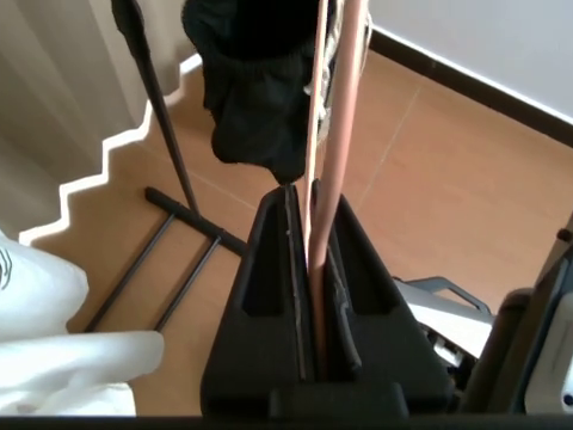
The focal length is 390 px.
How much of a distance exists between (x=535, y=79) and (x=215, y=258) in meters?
1.25

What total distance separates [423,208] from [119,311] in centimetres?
101.7

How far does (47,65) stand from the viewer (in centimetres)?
82.3

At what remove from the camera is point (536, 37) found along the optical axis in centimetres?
125.4

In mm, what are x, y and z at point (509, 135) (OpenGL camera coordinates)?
(827, 296, -1462)

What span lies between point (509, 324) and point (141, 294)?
982 mm

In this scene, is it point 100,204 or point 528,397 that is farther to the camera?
point 100,204

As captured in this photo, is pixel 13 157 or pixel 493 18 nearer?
pixel 13 157

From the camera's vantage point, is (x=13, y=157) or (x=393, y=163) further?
(x=393, y=163)

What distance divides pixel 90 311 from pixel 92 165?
17.50 inches

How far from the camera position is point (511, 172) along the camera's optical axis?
1406mm

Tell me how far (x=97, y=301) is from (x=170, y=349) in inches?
10.09

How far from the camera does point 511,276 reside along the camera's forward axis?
4.126ft

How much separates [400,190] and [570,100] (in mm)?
661

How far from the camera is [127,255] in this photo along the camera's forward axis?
115.7 centimetres

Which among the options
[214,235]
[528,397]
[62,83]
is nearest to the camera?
[528,397]

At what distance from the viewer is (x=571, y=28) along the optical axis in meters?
1.18

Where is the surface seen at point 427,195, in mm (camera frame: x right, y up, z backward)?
(487, 69, -1352)

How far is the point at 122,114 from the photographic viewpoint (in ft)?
3.75

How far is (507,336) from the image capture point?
0.39m

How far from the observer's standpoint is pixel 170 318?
3.632ft

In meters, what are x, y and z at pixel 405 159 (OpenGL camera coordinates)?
(0.423, 0.199, -1.397)

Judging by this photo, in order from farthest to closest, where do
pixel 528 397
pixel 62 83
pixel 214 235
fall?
1. pixel 214 235
2. pixel 62 83
3. pixel 528 397
